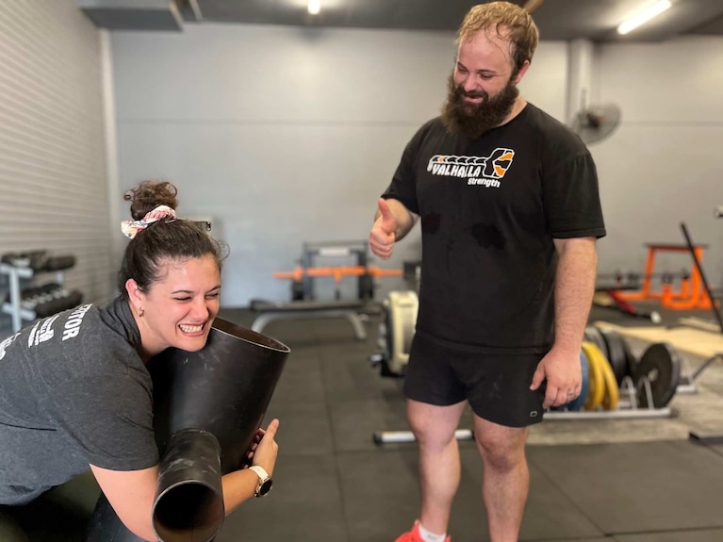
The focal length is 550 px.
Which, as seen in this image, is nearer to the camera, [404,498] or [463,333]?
[463,333]

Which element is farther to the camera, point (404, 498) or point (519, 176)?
point (404, 498)

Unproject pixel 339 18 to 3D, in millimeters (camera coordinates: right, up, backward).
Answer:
(-244, 2849, -6171)

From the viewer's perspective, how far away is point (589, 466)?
2.31 m

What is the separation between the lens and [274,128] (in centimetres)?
650

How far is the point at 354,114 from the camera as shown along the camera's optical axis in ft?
21.7

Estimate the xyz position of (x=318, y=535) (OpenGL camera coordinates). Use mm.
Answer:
(-143, -874, -1807)

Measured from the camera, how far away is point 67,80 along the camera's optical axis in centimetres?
491

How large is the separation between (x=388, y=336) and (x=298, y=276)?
2.80 meters

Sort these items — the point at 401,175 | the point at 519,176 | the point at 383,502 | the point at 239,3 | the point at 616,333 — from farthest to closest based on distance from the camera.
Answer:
the point at 239,3, the point at 616,333, the point at 383,502, the point at 401,175, the point at 519,176

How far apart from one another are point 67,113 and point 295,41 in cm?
273

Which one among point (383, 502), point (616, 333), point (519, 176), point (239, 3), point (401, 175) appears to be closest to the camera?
point (519, 176)

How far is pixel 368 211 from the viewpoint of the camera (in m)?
6.79

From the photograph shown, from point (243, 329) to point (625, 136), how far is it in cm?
717

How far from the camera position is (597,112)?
17.1ft

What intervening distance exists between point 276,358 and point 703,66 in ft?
26.8

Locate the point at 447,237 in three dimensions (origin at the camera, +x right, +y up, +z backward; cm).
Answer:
(23, 9, -147)

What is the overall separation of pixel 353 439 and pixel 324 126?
4.73 metres

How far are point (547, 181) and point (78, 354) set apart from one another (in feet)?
3.49

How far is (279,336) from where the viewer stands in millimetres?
4949

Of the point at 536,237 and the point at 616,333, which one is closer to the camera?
the point at 536,237

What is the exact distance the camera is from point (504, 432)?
1.39m

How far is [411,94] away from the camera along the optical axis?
6.67 metres
